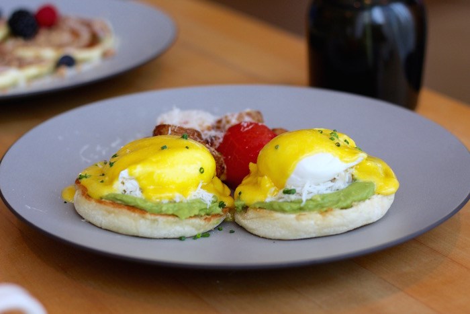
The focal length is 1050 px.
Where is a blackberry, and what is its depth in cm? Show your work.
Location: (23, 24)
Opposite edges: (12, 13), (35, 35)
Size in pixels = √((35 - 12)² + (35 - 13)²) = 32 px
Actual size ≈ 2.6 cm
Distance from the camera = focal length × actual size / size in pixels = 1050 × 2.6 / 32 = 85.3 cm
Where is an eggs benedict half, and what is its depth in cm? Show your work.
Location: (154, 189)
Opposite edges: (62, 193), (226, 187)
Size in pixels = √((226 - 62)² + (193 - 187)²) = 164 px
Actual size ≈ 8.6 cm
Distance from the camera = focal length × actual size / size in pixels = 1050 × 8.6 / 164 = 55.1 cm
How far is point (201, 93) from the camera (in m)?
0.74
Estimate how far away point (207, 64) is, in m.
0.88
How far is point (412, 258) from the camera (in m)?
0.55
